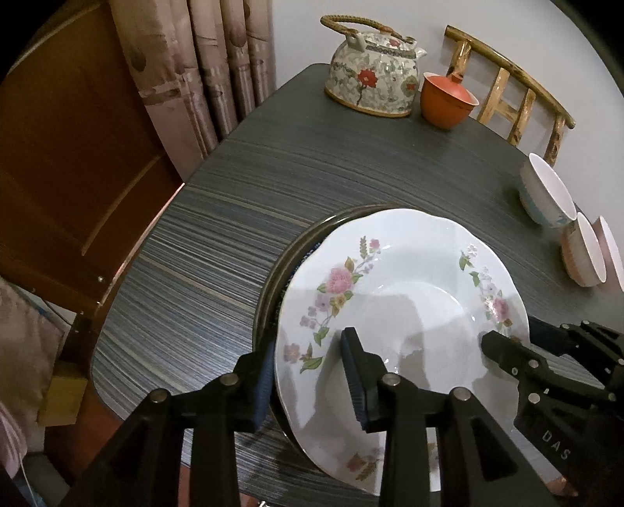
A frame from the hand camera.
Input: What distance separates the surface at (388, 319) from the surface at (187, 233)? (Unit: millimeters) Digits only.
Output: 166
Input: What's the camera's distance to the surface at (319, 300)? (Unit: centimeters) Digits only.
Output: 13
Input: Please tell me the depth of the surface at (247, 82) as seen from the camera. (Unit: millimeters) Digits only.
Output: 544
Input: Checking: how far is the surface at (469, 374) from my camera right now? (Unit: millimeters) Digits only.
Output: 124
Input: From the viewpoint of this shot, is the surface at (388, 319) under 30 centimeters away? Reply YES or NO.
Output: YES
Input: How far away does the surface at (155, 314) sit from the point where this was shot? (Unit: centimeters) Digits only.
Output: 15
